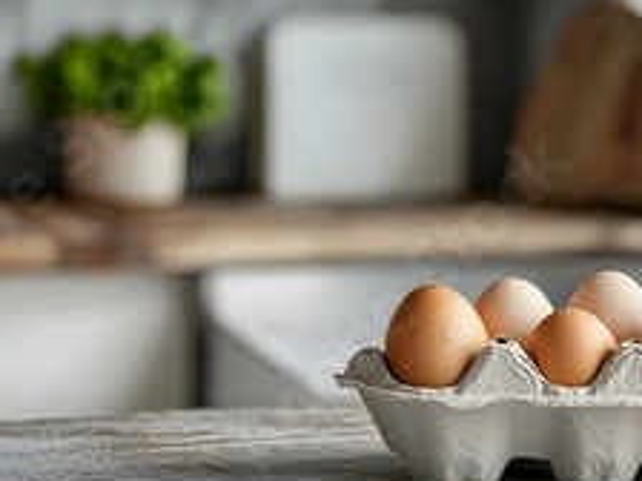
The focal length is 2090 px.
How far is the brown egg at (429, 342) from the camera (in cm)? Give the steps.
Edges: (435, 284), (435, 388)
Real span ≈ 6.3 cm
Span in pixels = 388 − 284 = 104 px
Depth = focal length × real span ÷ span in pixels = 2090 × 6.3 ÷ 104 = 126.6 cm
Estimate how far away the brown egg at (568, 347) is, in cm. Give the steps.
Edges: (530, 347), (617, 347)
Real span ≈ 5.2 cm
Span in pixels = 617 − 530 = 87 px
Depth = focal length × real span ÷ span in pixels = 2090 × 5.2 ÷ 87 = 124.9 cm
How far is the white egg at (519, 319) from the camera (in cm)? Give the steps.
Edges: (481, 292), (537, 326)
Real span ≈ 4.1 cm
Span in pixels = √((537 − 481)² + (326 − 292)²) = 66 px
Depth = focal length × real span ÷ span in pixels = 2090 × 4.1 ÷ 66 = 129.8 cm
